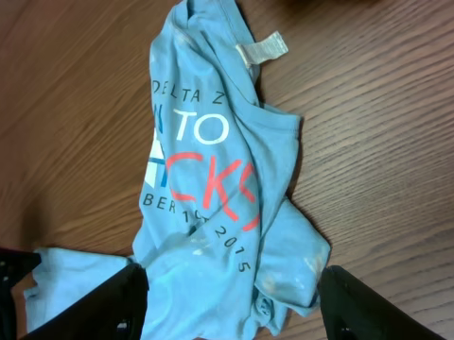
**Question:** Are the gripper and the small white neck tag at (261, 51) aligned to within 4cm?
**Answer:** nope

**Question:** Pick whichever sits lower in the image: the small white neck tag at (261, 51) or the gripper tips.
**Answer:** The gripper tips.

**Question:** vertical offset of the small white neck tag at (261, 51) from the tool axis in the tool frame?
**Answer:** Up: 5.0cm.

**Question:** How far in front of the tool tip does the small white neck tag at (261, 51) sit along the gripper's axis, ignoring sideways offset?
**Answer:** Approx. 27.2cm.

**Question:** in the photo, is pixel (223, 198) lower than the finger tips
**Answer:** Nope.

